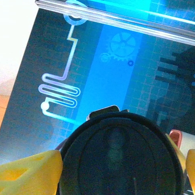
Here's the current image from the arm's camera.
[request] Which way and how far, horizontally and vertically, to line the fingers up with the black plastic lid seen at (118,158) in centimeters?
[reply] Needs 0.3 cm to the left and 0.4 cm down to point at the black plastic lid seen at (118,158).
